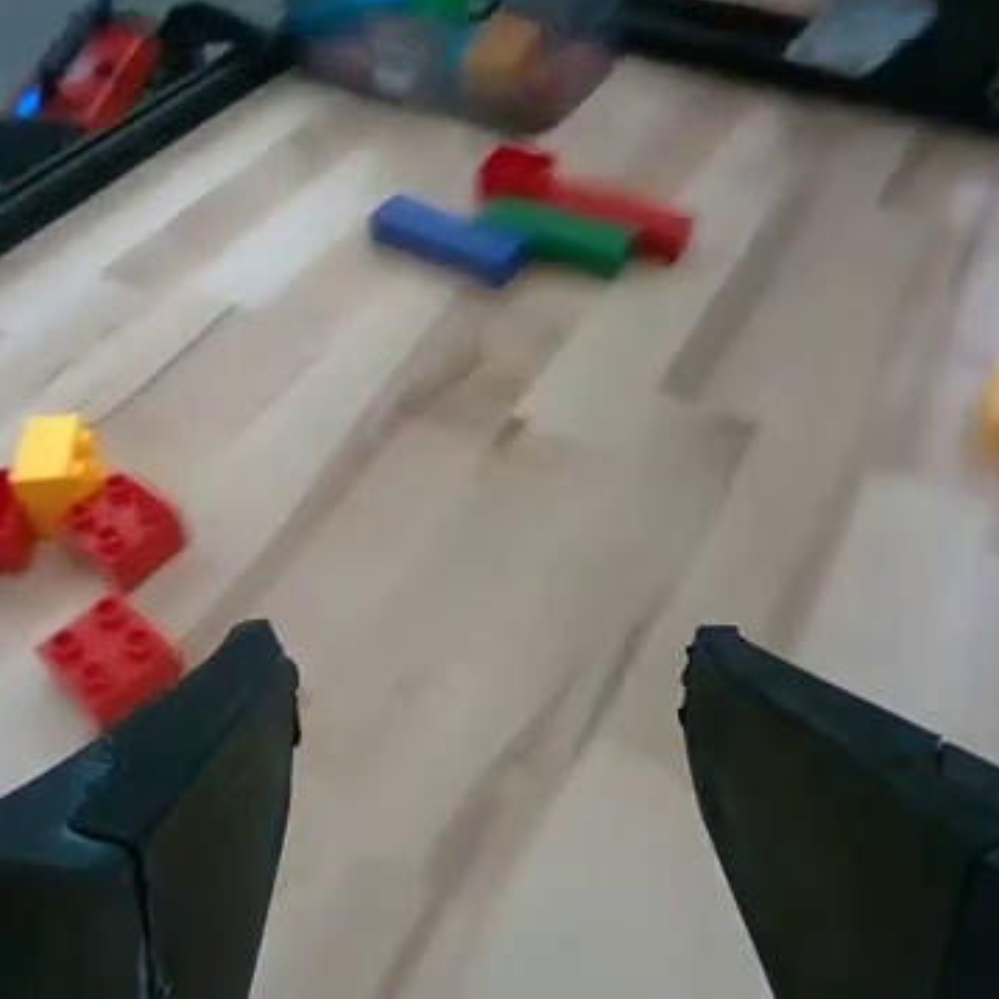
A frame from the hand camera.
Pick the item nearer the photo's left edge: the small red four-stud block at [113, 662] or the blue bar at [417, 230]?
The small red four-stud block
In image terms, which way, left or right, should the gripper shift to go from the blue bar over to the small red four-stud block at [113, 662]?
Left
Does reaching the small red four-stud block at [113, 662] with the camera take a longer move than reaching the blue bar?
No
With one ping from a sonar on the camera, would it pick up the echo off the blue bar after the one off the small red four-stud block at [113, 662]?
Yes
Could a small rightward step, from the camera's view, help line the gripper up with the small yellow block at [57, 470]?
No
